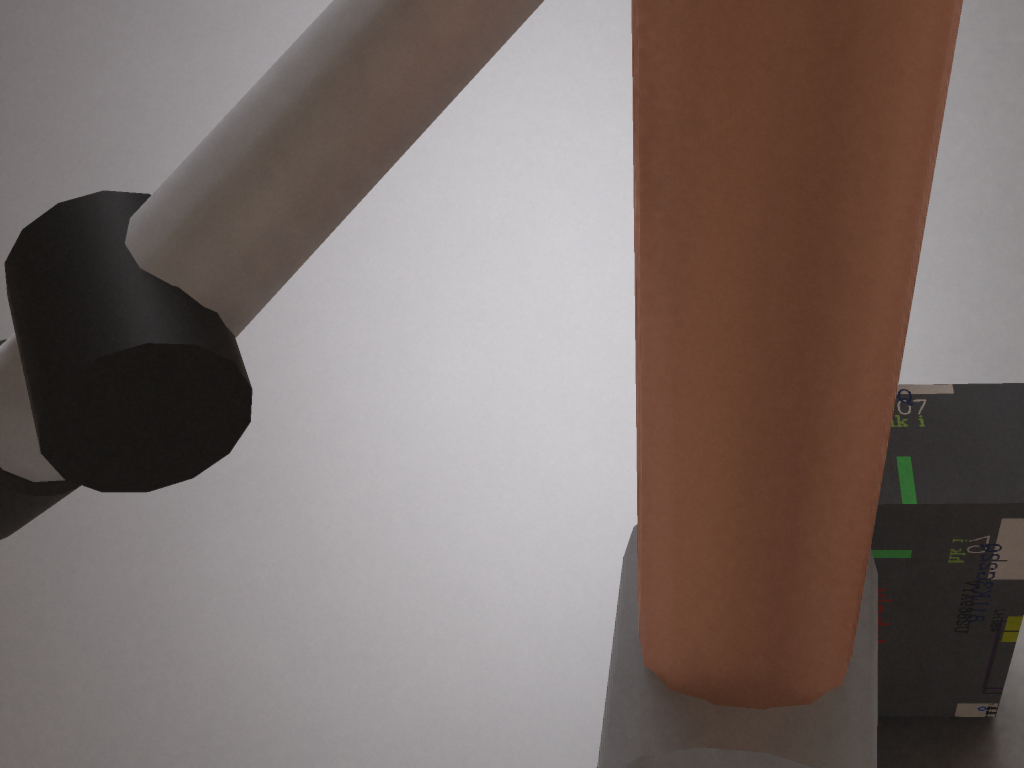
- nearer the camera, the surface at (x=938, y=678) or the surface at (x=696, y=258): the surface at (x=696, y=258)
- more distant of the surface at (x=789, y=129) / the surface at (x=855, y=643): the surface at (x=855, y=643)
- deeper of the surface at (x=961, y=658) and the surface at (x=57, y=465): the surface at (x=961, y=658)
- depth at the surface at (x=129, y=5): 48.2 inches
